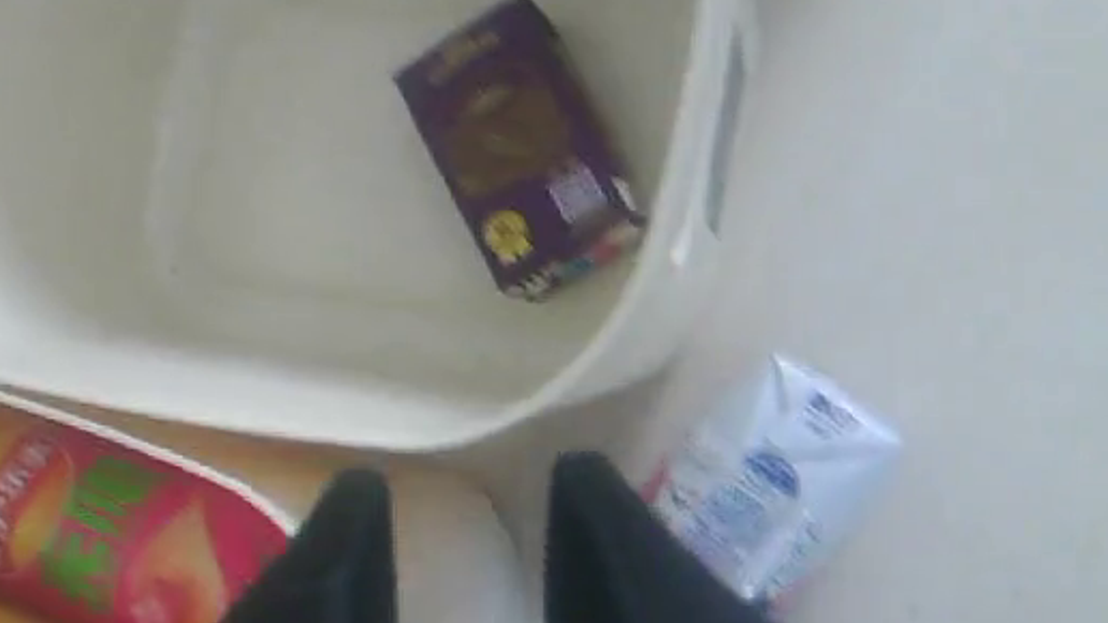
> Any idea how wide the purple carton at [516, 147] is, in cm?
5.1
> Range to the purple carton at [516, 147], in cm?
32.4
